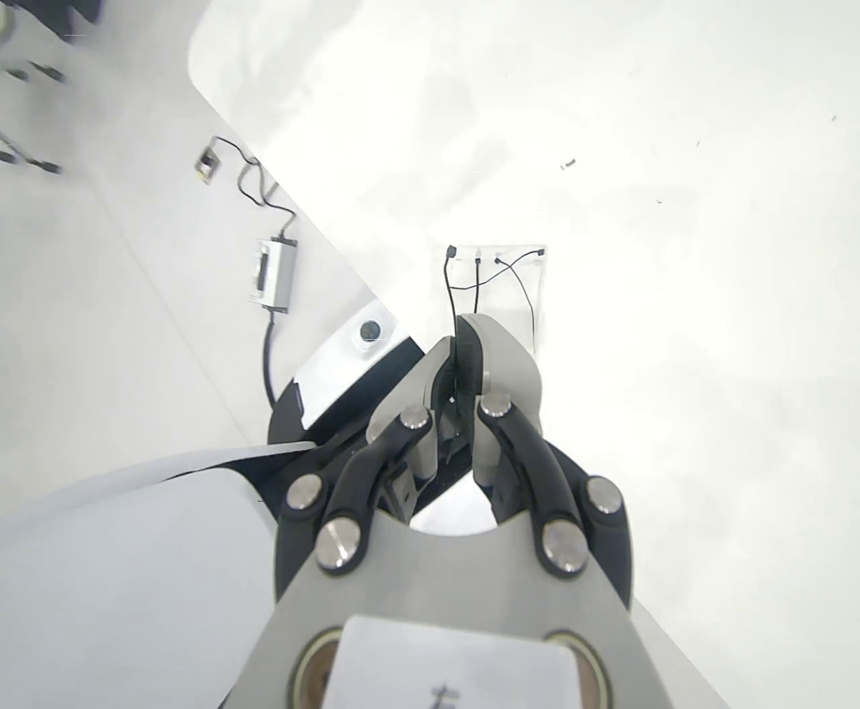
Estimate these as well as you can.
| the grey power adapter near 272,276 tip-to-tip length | 268 mm |
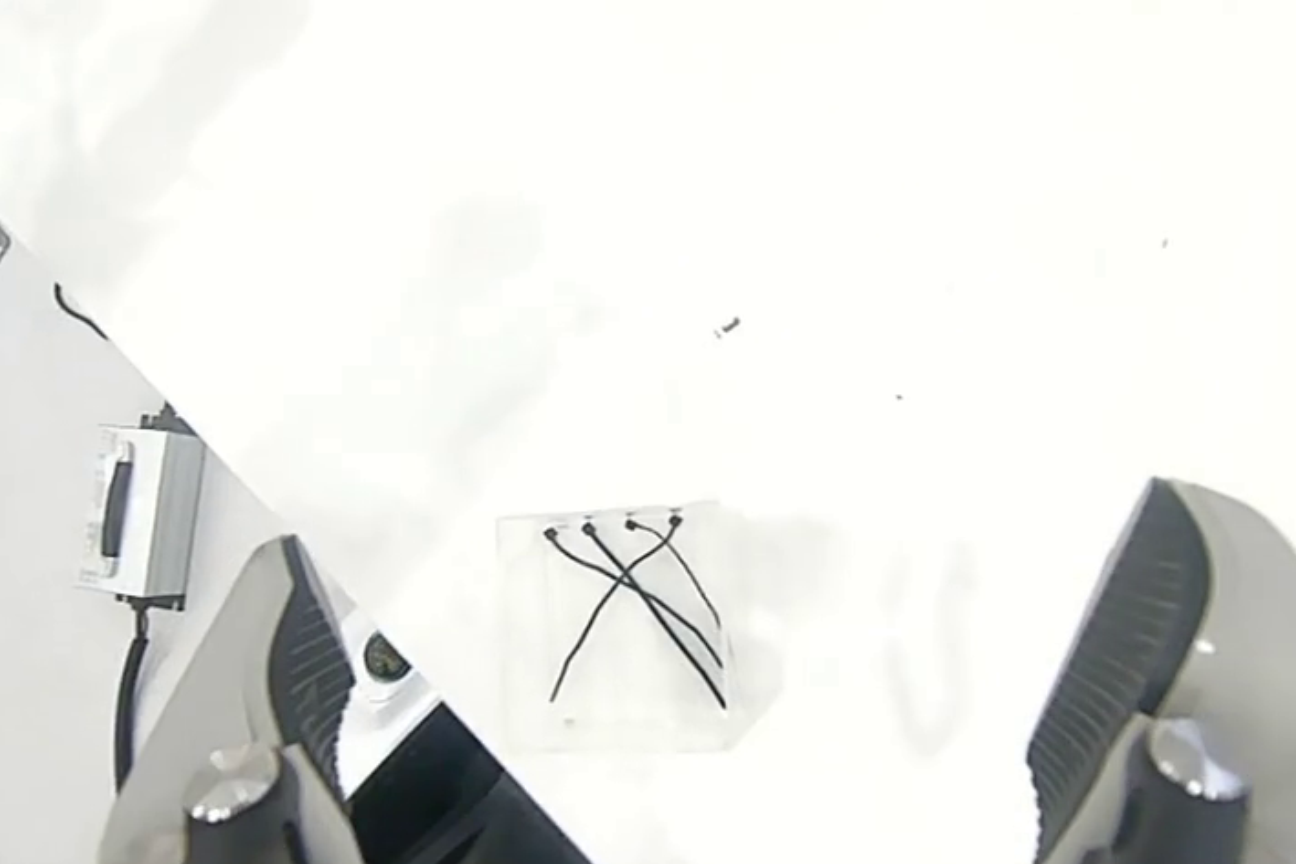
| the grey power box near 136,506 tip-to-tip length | 277 mm |
